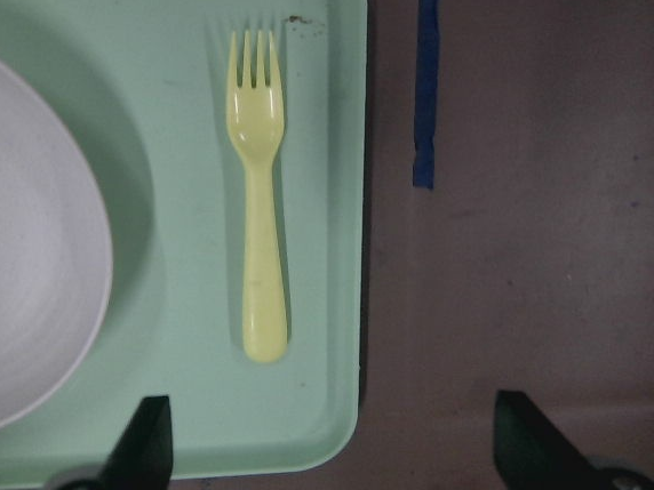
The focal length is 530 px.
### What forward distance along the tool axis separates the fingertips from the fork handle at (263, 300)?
The fork handle at (263, 300) is 99 mm ahead.

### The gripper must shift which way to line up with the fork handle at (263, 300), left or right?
Left, I think.

